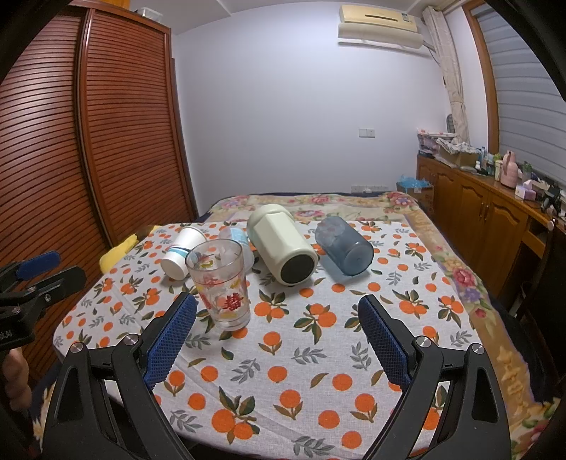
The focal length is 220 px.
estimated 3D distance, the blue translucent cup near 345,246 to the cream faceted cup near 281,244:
10cm.
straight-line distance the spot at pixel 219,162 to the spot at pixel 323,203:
142cm.
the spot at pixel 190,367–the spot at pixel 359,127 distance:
229cm.
